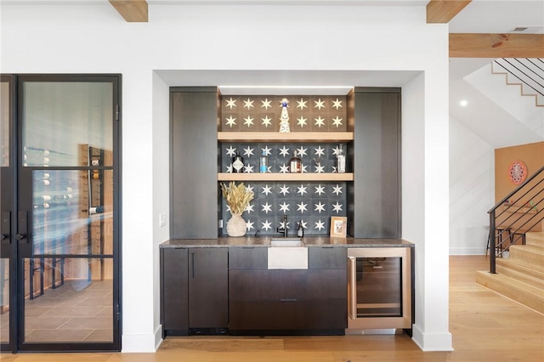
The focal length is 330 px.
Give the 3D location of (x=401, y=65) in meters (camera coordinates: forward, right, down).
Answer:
(2.88, 1.12, -1.00)

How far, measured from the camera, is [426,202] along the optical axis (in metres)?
2.89

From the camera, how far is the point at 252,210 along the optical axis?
3.76m

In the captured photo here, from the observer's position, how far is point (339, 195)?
3.76 meters

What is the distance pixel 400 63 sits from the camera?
2.87 m

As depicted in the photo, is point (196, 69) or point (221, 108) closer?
point (196, 69)

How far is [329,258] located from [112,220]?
1.95 m

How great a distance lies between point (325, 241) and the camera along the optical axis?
325 centimetres

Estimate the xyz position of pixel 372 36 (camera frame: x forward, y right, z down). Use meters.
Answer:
(2.86, 0.87, -1.25)

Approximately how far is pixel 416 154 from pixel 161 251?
250 centimetres

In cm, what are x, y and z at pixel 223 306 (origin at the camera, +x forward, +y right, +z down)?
(306, -45, 116)

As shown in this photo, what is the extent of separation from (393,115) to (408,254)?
1.38 meters

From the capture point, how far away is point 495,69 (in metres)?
5.69

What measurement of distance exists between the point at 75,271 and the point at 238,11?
2.63 meters

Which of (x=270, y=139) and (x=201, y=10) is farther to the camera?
(x=270, y=139)

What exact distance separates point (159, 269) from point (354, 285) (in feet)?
5.90

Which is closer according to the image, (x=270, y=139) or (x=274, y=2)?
(x=274, y=2)

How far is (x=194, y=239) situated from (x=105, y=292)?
89 centimetres

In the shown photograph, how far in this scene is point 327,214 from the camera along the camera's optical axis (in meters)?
3.75

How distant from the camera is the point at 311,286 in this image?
3.07m

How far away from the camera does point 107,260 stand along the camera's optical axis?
2.86 m
